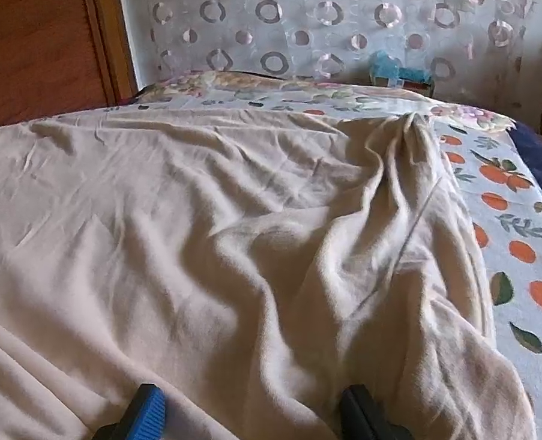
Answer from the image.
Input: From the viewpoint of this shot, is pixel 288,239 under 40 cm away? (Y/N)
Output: Y
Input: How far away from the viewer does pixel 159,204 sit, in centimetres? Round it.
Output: 23 cm
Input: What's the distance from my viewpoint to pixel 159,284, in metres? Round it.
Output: 0.17 m
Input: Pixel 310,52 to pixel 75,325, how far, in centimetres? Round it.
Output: 209 cm
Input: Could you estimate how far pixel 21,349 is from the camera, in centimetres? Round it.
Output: 13 cm
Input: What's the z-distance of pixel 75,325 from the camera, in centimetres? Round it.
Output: 15 cm
